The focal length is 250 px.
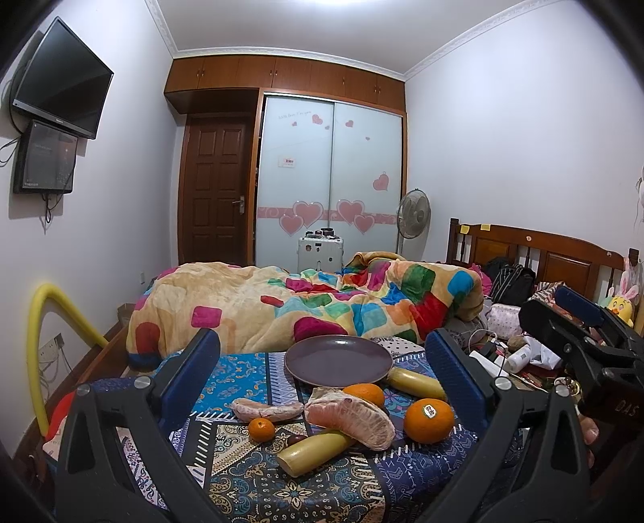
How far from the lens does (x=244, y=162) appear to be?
2.57 meters

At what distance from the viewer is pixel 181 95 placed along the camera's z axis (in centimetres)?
177.3

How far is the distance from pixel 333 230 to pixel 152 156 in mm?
1880

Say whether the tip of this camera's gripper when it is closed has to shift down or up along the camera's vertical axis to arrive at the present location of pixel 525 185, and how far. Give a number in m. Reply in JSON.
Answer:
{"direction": "up", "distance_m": 0.477}

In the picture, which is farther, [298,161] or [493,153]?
[298,161]

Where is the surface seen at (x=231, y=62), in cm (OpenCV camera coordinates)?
(-90.3, -195.0, 173.8)

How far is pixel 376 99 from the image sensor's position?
2168 mm

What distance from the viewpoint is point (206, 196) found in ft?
8.36

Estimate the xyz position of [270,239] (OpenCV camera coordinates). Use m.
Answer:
(-0.483, -0.186, 2.232)

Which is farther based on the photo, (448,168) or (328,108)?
(328,108)

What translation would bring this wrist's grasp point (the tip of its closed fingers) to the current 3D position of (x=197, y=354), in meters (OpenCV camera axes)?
(-0.052, 0.005, -0.042)

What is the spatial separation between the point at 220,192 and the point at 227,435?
274.5 cm

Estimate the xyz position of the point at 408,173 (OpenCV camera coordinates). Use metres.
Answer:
(0.891, -0.893, 2.361)

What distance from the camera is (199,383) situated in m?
0.09

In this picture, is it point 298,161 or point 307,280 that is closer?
point 307,280

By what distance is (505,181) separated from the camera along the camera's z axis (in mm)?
1216

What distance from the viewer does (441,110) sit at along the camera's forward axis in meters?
1.73

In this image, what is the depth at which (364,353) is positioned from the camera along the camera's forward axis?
0.45 metres

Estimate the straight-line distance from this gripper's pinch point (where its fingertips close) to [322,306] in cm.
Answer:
71.6

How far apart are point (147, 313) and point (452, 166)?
2.15 metres

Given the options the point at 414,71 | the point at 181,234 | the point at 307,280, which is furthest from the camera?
the point at 181,234

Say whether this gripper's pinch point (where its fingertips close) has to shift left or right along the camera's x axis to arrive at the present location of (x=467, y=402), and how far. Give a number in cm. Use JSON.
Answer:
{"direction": "right", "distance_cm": 5.4}

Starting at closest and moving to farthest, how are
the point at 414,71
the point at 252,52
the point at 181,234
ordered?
1. the point at 252,52
2. the point at 414,71
3. the point at 181,234

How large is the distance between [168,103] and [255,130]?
113.9cm

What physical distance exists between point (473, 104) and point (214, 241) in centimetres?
289.7

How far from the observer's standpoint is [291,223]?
2250 mm

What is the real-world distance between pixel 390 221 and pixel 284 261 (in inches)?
44.84
